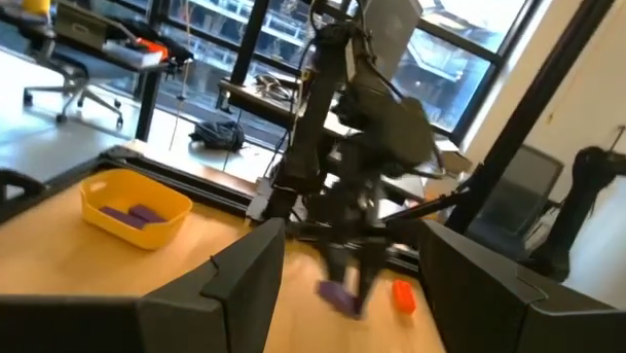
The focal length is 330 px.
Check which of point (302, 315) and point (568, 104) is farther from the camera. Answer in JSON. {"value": "point (568, 104)"}
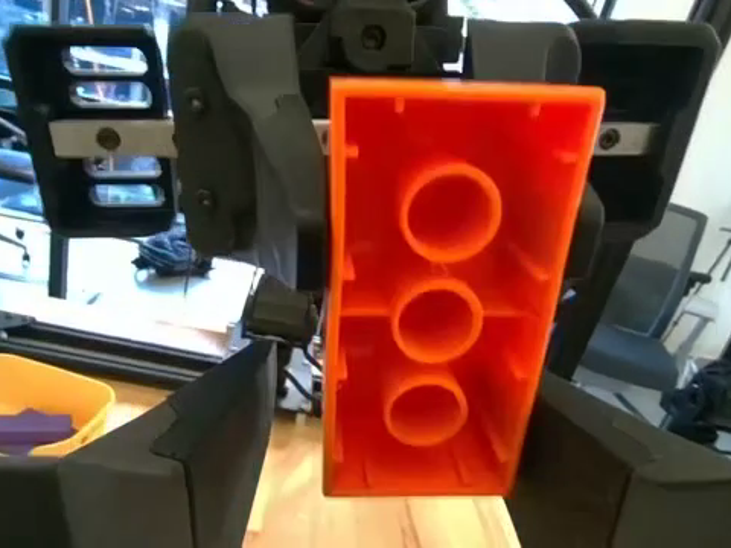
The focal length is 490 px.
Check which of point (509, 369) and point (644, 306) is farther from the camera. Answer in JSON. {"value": "point (644, 306)"}
